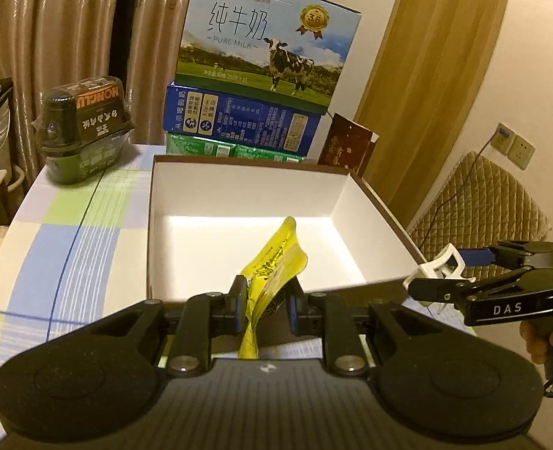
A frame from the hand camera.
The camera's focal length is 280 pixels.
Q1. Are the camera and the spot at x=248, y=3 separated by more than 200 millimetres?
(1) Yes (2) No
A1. 1

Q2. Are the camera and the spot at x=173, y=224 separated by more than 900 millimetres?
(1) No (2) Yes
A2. 1

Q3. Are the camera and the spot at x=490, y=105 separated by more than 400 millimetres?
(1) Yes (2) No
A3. 1

